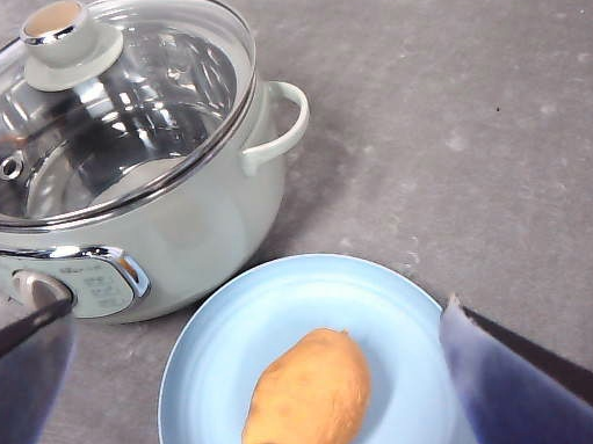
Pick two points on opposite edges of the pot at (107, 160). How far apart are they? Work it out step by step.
Physical size: about 25.8 cm
Opposite edges: (11, 42), (237, 269)
Size in the image = sqrt((237 - 11)^2 + (269 - 42)^2) = 320 px
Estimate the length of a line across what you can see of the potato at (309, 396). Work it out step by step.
Physical size: about 6.3 cm
Opposite edges: (259, 379), (363, 416)
Size in the image = sqrt((363 - 259)^2 + (416 - 379)^2) = 110 px
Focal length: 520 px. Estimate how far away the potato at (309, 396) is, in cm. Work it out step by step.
Distance = focal length * physical size / size in the image = 520 * 6.3 / 110 = 29.8 cm
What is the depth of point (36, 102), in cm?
43.0
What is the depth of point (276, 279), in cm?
39.4
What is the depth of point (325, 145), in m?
0.49
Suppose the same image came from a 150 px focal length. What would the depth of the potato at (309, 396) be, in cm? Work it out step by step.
Distance = focal length * physical size / size in the image = 150 * 6.3 / 110 = 8.6 cm
